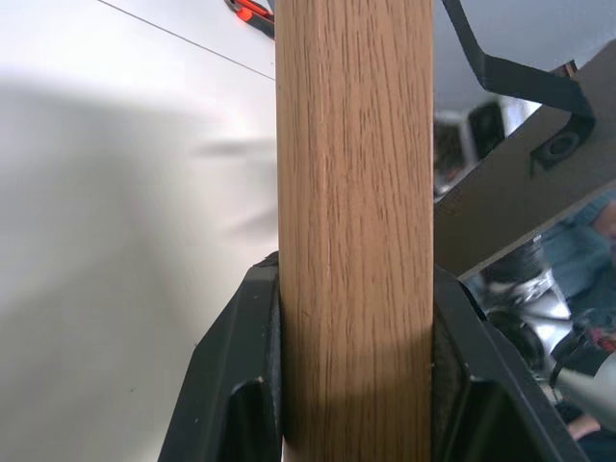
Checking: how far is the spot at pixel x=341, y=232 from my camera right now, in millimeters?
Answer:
Maybe 66 millimeters.
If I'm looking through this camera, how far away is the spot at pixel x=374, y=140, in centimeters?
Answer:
Approximately 6.9 centimeters.
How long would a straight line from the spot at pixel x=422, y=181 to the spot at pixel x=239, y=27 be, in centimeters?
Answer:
Roughly 43.7 centimeters.
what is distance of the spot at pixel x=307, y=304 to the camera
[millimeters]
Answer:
67 millimeters from the camera.
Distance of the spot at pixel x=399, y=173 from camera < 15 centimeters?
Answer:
yes
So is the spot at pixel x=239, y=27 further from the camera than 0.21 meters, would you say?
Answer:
yes
